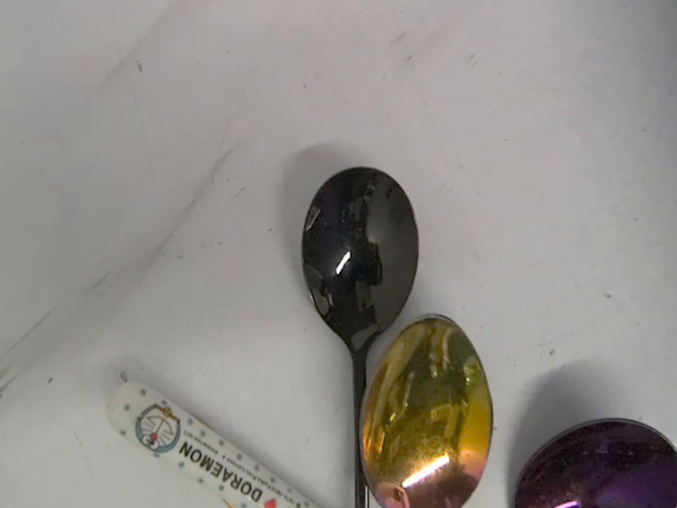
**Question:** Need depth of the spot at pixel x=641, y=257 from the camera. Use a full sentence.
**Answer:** The distance between the camera and the spot at pixel x=641, y=257 comes out to 8.8 inches.

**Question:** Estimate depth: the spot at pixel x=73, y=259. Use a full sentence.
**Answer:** The distance from the camera to the spot at pixel x=73, y=259 is 7.7 inches.

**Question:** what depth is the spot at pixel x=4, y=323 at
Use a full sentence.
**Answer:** The distance between the lens and the spot at pixel x=4, y=323 is 7.5 inches.

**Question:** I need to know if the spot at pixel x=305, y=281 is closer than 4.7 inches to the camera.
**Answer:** no

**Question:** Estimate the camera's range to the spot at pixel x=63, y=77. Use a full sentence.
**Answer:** The distance between the camera and the spot at pixel x=63, y=77 comes out to 7.7 inches.

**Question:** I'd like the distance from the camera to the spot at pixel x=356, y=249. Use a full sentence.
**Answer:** The distance between the lens and the spot at pixel x=356, y=249 is 7.3 inches.

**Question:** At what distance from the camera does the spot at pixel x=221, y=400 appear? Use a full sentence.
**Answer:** Relative to the camera, the spot at pixel x=221, y=400 sits at a depth of 7.9 inches.

